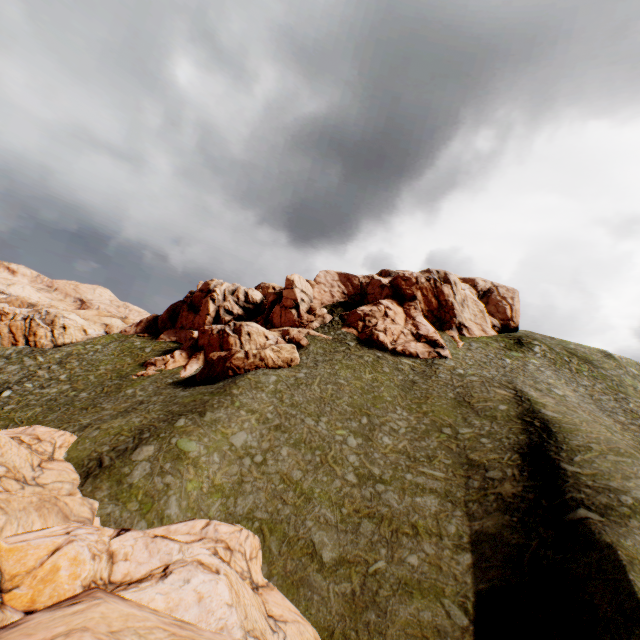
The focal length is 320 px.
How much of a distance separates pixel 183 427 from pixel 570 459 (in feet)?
86.5

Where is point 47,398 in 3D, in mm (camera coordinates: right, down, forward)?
(-28687, 8264, 33688)

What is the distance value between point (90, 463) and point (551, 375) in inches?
1967

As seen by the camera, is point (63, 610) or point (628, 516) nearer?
point (63, 610)

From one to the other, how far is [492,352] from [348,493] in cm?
3471

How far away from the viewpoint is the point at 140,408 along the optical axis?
92.7 ft

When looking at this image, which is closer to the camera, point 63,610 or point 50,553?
point 63,610

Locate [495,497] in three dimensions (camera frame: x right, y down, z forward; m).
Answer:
(10.63, 10.75, 19.38)

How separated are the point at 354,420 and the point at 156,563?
19193 millimetres

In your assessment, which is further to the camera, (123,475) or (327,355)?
(327,355)

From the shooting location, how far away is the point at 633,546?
1318 cm

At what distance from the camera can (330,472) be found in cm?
2259

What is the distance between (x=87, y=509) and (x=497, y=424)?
28955mm

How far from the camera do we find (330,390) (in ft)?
106

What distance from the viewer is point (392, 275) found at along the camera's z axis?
195ft

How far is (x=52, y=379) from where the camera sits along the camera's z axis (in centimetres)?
3797

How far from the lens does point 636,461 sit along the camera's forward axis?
1941cm

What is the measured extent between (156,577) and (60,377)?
125ft

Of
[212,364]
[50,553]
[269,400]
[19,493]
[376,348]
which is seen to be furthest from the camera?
[376,348]

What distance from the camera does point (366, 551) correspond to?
1702 cm

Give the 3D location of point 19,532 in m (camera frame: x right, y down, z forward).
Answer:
(-10.77, 7.62, 11.47)

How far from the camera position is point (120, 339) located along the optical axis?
50781mm

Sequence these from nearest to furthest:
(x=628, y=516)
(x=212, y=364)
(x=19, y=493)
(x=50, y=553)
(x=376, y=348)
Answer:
1. (x=50, y=553)
2. (x=19, y=493)
3. (x=628, y=516)
4. (x=212, y=364)
5. (x=376, y=348)
